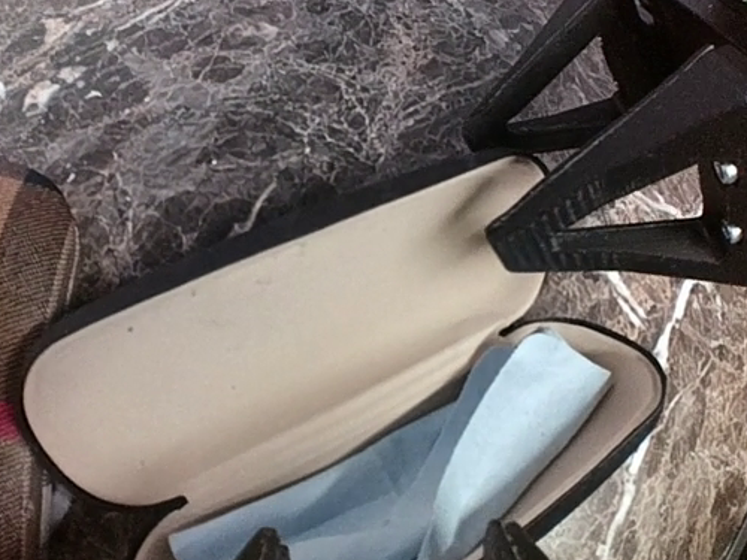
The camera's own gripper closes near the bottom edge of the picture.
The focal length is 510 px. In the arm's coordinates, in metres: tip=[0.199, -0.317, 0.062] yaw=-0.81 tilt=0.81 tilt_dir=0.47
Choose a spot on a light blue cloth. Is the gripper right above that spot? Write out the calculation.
Light blue cloth: at (381, 521)
Where the gripper would land: (357, 531)
Gap right in the image: about 0.006 m
Gap up in the image: about 0.002 m
Image right, in the arm's axes = (cos(yaw), sin(yaw)) = (cos(-0.81), sin(-0.81)) = (0.689, -0.724)
Image up, in the arm's axes = (-sin(yaw), cos(yaw)) = (0.724, 0.689)
Move = gap right * image right + gap up * image up = 0.006 * (0.689, -0.724) + 0.002 * (0.724, 0.689) = (0.006, -0.003) m
New position = tip + move = (0.199, -0.317) + (0.006, -0.003) = (0.205, -0.320) m
Distance to move = sqrt(0.006^2 + (-0.003)^2) = 0.007 m
Lined up (within 0.02 m)? 0.007 < 0.02, so yes
